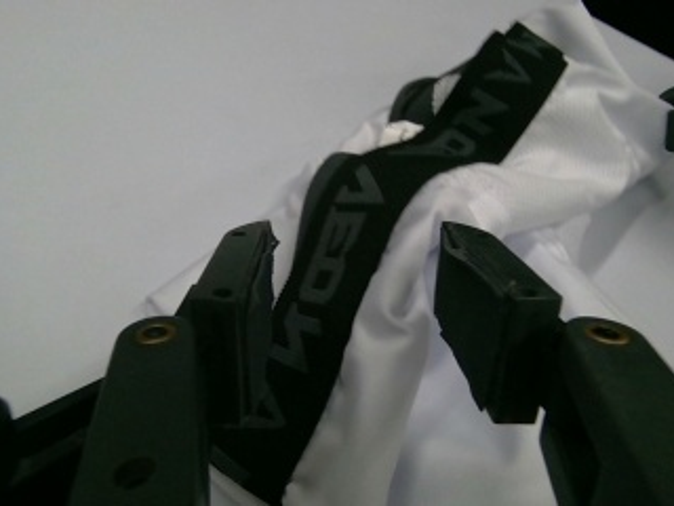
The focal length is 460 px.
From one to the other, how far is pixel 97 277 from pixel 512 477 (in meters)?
0.159

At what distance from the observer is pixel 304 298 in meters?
0.134

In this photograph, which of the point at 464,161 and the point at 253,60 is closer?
the point at 464,161

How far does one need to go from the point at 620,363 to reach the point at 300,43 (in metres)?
0.271

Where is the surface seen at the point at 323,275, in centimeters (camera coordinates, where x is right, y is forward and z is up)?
(-0.4, 13.5, -0.6)

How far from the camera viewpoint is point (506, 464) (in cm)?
15.6

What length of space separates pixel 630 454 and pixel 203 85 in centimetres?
23.9

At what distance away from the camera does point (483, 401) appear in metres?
0.083

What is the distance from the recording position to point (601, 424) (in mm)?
58

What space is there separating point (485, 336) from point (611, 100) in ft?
0.576

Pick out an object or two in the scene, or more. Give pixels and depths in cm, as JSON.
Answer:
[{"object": "waistband", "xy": [352, 222], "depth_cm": 14.2}]

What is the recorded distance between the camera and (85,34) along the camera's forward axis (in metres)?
0.241

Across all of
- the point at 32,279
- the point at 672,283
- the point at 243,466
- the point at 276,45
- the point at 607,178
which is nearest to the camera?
the point at 243,466

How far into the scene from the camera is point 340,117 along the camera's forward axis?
0.813ft

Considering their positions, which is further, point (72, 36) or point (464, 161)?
point (72, 36)

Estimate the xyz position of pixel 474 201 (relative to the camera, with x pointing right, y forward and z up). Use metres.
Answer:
(0.043, 0.145, 0.016)

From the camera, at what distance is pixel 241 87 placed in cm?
24.4

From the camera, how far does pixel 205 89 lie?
0.236 metres
